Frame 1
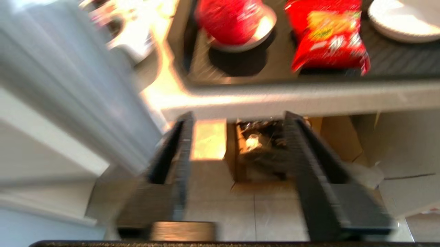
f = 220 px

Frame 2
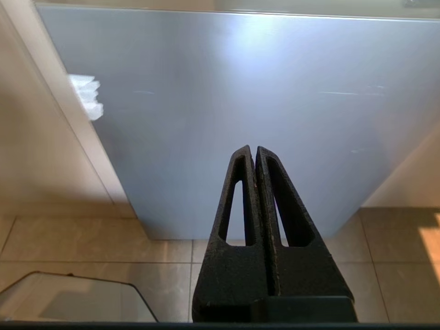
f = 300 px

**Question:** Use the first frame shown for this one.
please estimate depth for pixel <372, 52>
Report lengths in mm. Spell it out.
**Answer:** Three hundred five millimetres.

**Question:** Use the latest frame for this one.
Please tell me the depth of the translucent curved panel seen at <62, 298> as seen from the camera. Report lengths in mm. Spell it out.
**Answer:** Seven hundred twelve millimetres.

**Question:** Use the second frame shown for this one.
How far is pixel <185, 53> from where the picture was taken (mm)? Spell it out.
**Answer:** Three hundred ninety-seven millimetres.

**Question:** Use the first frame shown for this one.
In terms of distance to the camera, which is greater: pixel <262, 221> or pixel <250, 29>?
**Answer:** Pixel <262, 221>.

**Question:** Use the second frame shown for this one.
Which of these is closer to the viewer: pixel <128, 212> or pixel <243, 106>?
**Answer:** Pixel <243, 106>.

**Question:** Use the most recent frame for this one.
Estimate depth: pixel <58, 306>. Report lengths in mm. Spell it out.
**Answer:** Seven hundred millimetres.

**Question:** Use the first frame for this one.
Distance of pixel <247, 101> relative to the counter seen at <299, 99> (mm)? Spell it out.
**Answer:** Sixty-six millimetres.

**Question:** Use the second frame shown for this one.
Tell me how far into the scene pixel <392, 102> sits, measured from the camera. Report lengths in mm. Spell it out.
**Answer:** Four hundred seventy-one millimetres.

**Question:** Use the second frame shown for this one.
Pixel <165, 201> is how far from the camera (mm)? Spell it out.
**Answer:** Seven hundred fifty-three millimetres.

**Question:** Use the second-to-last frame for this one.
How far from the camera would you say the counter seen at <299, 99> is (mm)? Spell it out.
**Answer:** Two hundred eighty-five millimetres.

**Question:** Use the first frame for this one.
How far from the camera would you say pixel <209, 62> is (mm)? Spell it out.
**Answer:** Three hundred twenty-four millimetres.

